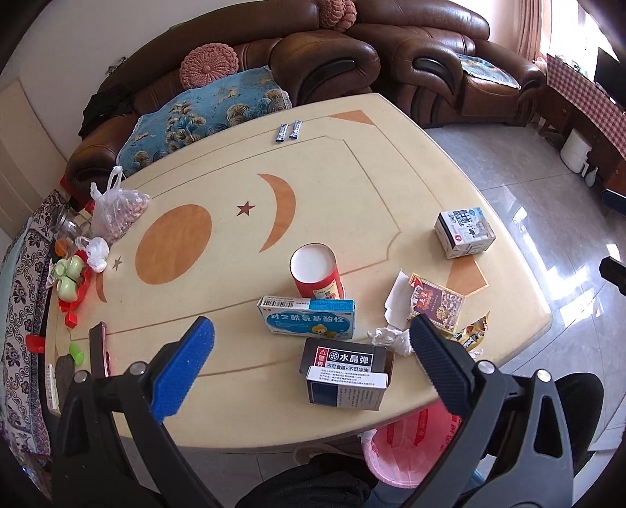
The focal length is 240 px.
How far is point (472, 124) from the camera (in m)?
1.257
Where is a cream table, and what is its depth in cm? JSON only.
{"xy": [352, 188], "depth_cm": 43.5}
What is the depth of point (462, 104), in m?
1.036
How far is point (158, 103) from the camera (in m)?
1.099
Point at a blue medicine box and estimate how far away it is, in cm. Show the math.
Pixel: (309, 321)
Endpoints: (261, 315), (355, 320)
Apparent span = √((355 - 261)² + (320 - 315)²) = 94 px
True span ≈ 11.3 cm
Depth = focal length · true span / apparent span = 240 · 11.3 / 94 = 28.9 cm
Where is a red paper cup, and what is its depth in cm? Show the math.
Pixel: (316, 272)
Endpoints: (307, 244), (321, 298)
Apparent span = √((321 - 307)² + (298 - 244)²) = 56 px
True span ≈ 6.5 cm
Depth = focal length · true span / apparent span = 240 · 6.5 / 56 = 27.9 cm
